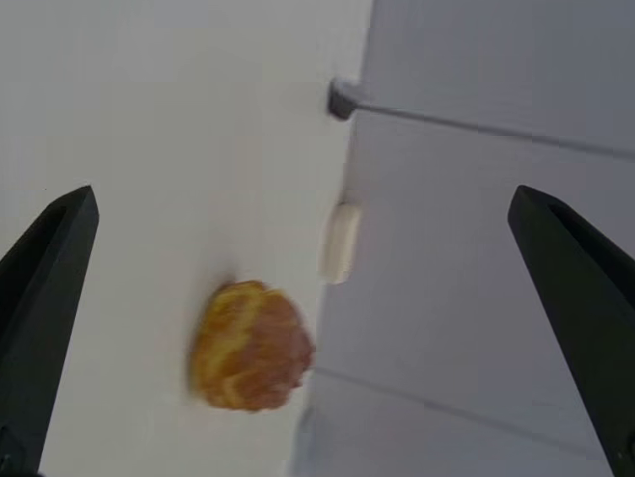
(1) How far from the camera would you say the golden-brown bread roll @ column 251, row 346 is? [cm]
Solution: 28.5 centimetres.
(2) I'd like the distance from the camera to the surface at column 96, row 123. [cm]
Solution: 15.5 centimetres.
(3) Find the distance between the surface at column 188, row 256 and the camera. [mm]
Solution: 240 millimetres.
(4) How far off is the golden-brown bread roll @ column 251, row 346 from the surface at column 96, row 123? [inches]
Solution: 6.4 inches.
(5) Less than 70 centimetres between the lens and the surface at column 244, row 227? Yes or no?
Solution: Yes.
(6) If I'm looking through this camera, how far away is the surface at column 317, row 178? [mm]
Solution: 461 millimetres.
